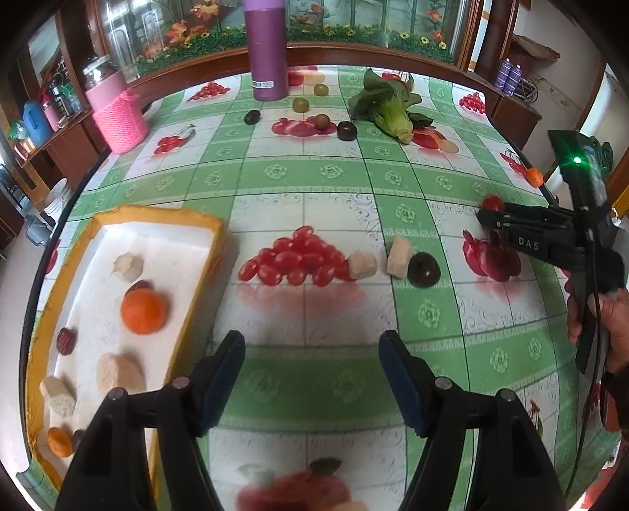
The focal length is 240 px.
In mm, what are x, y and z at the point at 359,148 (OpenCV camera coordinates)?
(59, -148, 261)

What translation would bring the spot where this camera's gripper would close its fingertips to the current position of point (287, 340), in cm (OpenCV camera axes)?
(-1.6, 1.3, 2.9)

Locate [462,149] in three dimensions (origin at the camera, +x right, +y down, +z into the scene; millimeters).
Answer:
(230, -184, 281)

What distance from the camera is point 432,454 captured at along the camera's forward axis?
0.043 m

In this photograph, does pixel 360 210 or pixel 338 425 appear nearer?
pixel 338 425

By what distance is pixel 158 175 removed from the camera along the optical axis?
0.243 metres

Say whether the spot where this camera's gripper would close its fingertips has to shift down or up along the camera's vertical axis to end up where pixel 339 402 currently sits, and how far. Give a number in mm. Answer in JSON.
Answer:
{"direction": "down", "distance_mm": 51}

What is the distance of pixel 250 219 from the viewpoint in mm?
206

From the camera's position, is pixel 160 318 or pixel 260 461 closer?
pixel 260 461

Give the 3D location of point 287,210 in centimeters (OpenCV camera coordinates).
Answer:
(-2.1, -5.4, 21.1)

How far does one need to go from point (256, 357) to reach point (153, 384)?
0.087m

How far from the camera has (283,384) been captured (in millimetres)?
147

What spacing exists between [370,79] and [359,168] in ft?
0.466

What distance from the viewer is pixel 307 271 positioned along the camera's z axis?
0.603 ft

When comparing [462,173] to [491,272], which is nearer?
[491,272]

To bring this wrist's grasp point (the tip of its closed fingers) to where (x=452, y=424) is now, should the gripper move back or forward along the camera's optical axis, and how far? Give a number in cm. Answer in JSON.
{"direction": "back", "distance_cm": 7.8}

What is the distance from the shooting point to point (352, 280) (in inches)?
7.12

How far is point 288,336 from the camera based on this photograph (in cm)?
16.1

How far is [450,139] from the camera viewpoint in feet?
0.957

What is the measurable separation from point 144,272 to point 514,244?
32.0cm

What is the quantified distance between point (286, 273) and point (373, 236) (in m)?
0.080

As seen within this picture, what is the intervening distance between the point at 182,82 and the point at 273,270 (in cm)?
72.1

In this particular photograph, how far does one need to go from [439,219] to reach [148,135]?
460 millimetres

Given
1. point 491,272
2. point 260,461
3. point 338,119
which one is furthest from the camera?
point 338,119

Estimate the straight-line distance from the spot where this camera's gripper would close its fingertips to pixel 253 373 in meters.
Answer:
0.055

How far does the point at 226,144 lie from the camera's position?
0.265 meters

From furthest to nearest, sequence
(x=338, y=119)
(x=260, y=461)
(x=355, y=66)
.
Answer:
(x=355, y=66) → (x=338, y=119) → (x=260, y=461)
